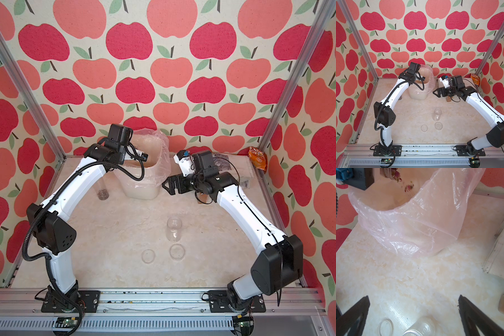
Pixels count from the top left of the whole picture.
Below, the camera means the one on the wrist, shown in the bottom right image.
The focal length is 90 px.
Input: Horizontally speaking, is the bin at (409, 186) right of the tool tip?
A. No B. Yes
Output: A. No
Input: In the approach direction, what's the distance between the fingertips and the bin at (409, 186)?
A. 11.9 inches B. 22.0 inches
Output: A. 11.9 inches
